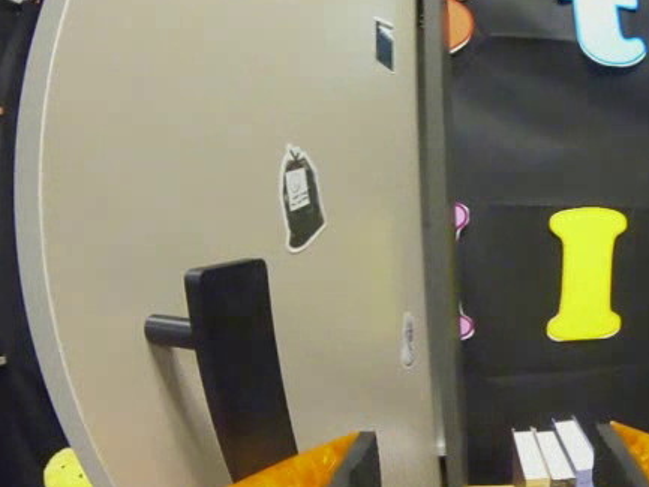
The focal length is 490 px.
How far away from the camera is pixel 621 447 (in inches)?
4.39

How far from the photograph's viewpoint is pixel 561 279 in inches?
32.37

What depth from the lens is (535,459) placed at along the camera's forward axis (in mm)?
498

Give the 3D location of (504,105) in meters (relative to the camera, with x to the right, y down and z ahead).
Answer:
(0.316, -0.292, 0.820)

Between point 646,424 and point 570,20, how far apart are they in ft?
3.220

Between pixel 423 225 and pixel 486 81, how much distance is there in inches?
22.27

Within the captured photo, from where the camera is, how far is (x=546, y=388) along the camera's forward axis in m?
0.846

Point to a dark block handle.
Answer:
[239, 361]

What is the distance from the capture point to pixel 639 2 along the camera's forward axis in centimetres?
73.1

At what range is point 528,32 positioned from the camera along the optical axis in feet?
2.610

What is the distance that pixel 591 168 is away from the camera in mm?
792

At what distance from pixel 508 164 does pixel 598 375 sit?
1.674ft

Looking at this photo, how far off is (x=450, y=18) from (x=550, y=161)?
37.5cm

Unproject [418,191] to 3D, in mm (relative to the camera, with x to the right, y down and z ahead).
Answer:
(78, -51, 405)

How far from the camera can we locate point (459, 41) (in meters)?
0.830
